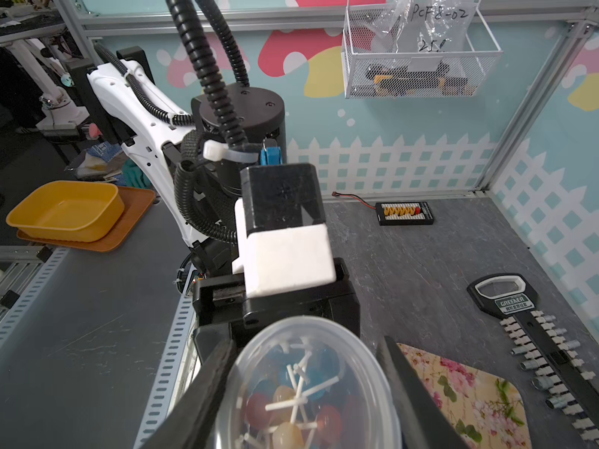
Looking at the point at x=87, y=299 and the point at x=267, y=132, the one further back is the point at x=87, y=299.
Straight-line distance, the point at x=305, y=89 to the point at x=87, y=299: 0.682 m.
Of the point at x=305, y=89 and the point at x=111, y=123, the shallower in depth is the point at x=111, y=123.
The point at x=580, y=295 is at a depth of 0.560 m.
